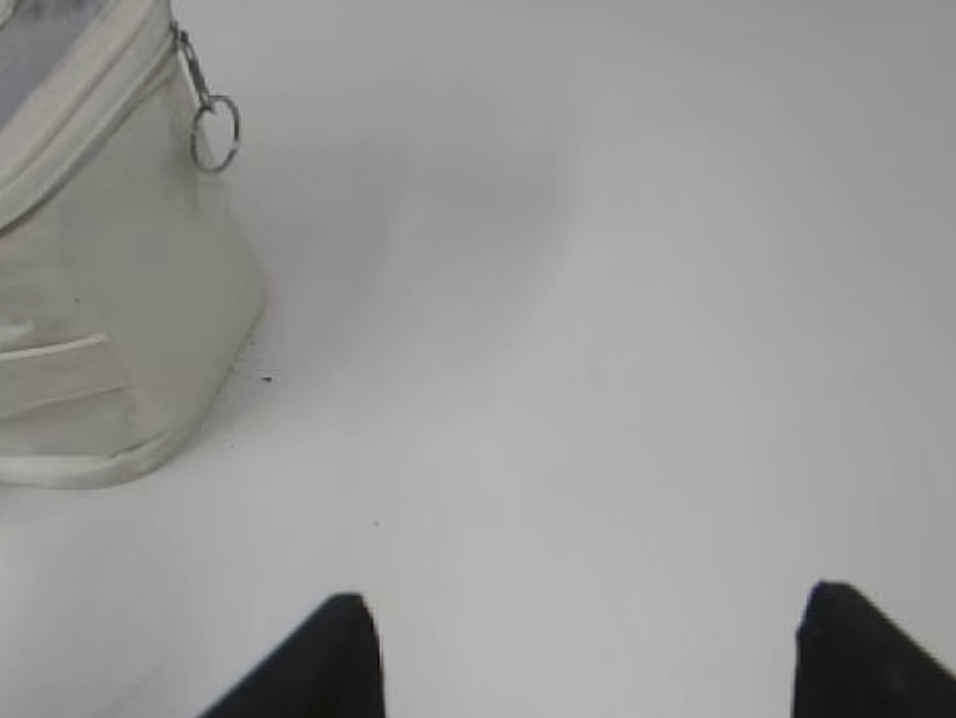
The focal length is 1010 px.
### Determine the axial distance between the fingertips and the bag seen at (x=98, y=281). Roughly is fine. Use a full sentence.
The remaining forward travel before the fingers are even with the bag seen at (x=98, y=281) is 24 cm.

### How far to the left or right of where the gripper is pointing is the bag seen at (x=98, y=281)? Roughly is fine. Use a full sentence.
Relative to the jaws, the side-to-side position of the bag seen at (x=98, y=281) is 16 cm to the left.

